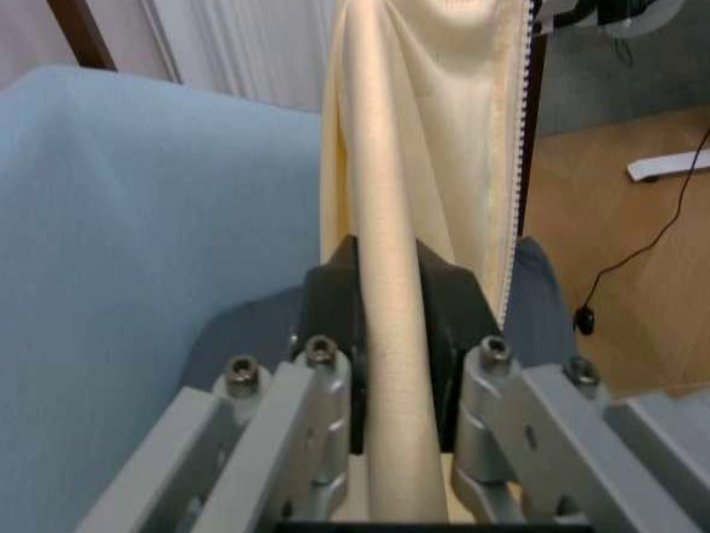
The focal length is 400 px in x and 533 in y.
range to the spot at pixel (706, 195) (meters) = 1.195
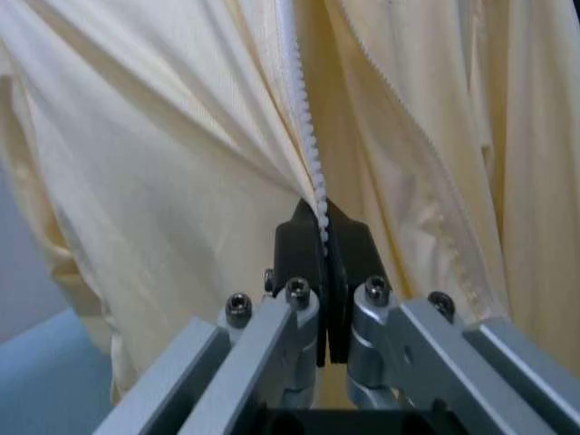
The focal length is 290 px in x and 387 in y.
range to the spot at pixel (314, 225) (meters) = 0.117
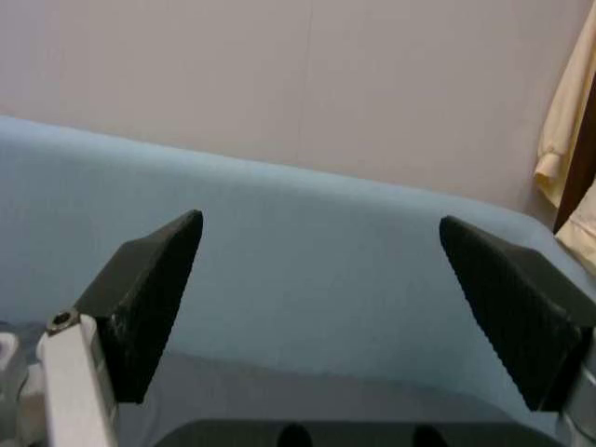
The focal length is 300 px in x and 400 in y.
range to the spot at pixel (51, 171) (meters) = 0.394
